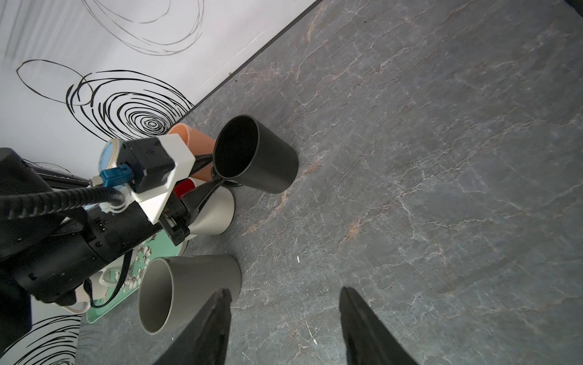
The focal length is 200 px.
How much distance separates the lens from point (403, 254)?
0.218 metres

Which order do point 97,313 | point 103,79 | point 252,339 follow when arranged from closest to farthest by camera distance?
1. point 252,339
2. point 103,79
3. point 97,313

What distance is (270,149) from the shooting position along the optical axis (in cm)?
25.2

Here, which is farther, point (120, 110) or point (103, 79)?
point (120, 110)

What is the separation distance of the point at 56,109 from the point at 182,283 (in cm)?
59.6

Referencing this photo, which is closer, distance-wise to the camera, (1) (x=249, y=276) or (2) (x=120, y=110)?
(1) (x=249, y=276)

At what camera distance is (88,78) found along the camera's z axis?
459 mm

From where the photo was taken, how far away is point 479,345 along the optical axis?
0.574 feet

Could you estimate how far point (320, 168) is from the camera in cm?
29.2

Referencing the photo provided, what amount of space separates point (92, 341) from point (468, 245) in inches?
33.14

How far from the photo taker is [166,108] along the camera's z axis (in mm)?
559

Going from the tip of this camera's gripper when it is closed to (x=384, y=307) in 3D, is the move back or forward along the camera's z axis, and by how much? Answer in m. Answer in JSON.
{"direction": "forward", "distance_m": 0.122}

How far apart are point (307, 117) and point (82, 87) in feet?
1.766

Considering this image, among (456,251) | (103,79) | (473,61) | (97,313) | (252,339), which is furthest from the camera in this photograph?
(97,313)

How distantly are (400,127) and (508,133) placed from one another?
0.092 m

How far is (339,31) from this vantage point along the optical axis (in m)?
0.325

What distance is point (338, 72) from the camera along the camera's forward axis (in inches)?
12.21

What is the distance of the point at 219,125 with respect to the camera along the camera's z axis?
1.456ft

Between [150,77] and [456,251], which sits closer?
[456,251]

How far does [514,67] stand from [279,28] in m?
0.378

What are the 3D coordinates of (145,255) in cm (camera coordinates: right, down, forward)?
(-33.1, 16.5, 48.6)

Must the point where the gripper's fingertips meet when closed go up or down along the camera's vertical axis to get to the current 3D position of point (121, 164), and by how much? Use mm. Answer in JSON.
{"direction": "up", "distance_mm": 63}

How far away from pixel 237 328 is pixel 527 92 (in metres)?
0.432

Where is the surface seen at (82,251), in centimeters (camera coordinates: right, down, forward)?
(-18.6, 6.0, 18.7)

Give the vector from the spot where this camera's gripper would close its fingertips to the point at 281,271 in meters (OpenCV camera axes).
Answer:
(-0.004, 0.070, 0.197)

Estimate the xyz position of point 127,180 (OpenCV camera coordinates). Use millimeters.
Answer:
(-120, -1, 156)

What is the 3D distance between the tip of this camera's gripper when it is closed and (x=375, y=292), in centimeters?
17.6
